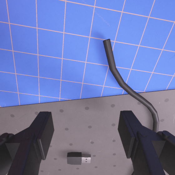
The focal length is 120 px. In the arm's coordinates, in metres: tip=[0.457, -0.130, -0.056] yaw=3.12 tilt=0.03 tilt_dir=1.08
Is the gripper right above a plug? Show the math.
Plug: pixel (78, 158)
Going straight down, the gripper lands at: (86, 109)
Offset right in the picture ≈ -0.011 m
Offset up in the picture ≈ -0.071 m
Picture right, in the arm's axes = (cos(yaw), sin(yaw)) = (cos(3.12), sin(3.12)) = (-1.000, 0.022)
Picture up, in the arm's axes = (-sin(yaw), cos(yaw)) = (-0.022, -1.000)
Move = offset right × picture right + offset up × picture up = -0.011 × (-1.000, 0.022) + (-0.071) × (-0.022, -1.000) = (0.013, 0.071) m
New position = tip + move = (0.457, -0.130) + (0.013, 0.071) = (0.470, -0.059) m
Length of the move = √(0.013² + 0.071²) = 0.072 m
Lined up (within 0.02 m)? 0.072 ≥ 0.02, so no
